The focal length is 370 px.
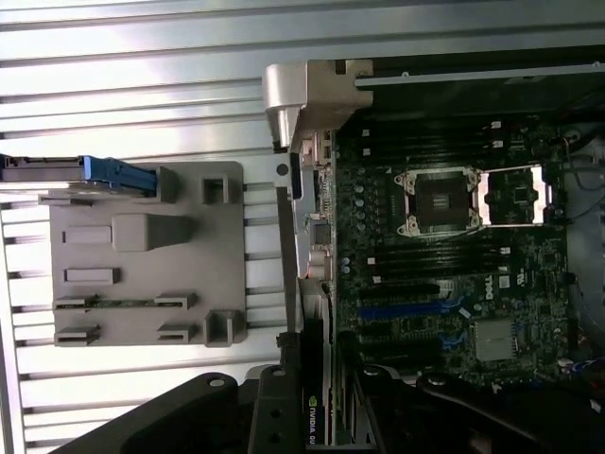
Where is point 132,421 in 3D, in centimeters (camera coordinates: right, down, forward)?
(-3.7, 4.2, 8.1)

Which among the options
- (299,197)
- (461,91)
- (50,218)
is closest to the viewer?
(299,197)

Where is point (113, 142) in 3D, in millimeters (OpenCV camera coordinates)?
(-216, -103, 425)

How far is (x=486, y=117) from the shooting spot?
1.330ft

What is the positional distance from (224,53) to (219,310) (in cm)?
29.2

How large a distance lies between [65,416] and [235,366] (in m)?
0.211

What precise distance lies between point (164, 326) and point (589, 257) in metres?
0.499

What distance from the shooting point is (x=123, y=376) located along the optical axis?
0.432 metres

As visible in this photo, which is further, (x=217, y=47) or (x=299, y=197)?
(x=217, y=47)

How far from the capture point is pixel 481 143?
0.407m

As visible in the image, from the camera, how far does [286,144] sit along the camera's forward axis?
267mm

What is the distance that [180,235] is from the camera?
39.0cm

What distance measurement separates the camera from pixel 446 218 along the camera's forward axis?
1.348 ft

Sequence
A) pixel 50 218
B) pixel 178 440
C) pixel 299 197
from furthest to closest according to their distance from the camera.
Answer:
pixel 50 218 → pixel 299 197 → pixel 178 440

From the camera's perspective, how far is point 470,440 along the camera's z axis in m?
0.091

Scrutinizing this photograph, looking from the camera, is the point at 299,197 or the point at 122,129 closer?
the point at 299,197

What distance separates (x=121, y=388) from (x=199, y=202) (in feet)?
0.778

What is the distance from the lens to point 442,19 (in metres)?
0.422

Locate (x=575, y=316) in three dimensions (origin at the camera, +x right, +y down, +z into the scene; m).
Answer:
(0.313, 0.097, 0.420)

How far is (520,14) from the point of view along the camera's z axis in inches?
16.60

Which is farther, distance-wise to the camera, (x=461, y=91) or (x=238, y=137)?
(x=238, y=137)

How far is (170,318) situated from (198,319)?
32 mm

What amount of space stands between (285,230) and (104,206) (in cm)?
20.7
